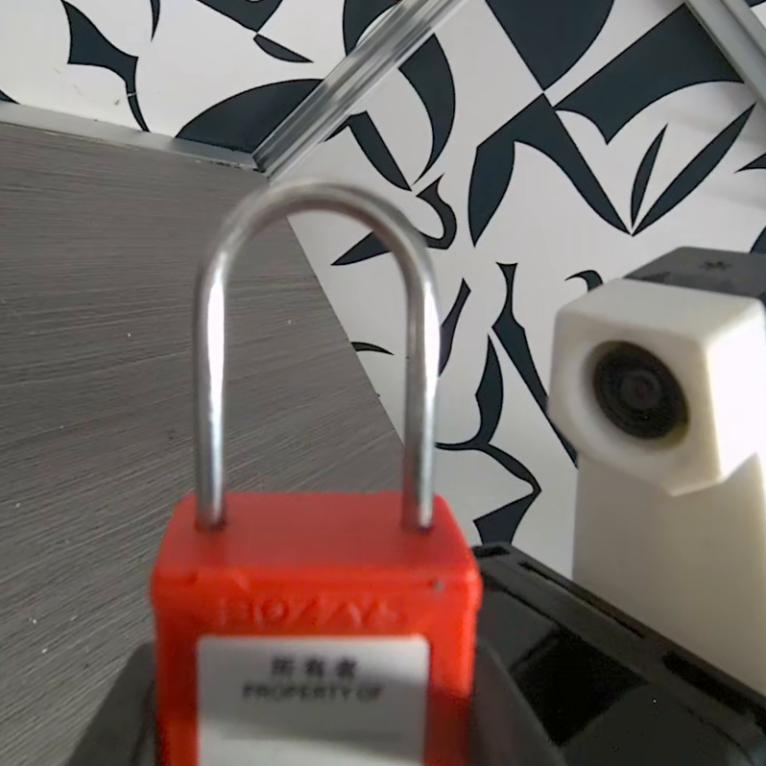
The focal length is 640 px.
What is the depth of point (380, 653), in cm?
7.3
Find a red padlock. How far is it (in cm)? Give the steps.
Location: (316, 595)
Endpoints: (162, 544), (468, 550)
Apparent size = √((468 − 162)² + (550 − 544)²) = 306 px
Physical size ≈ 3.7 cm
Distance from the camera = focal length × physical size / apparent size = 640 × 3.7 / 306 = 7.7 cm
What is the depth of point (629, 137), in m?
0.619
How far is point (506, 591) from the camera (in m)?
0.153
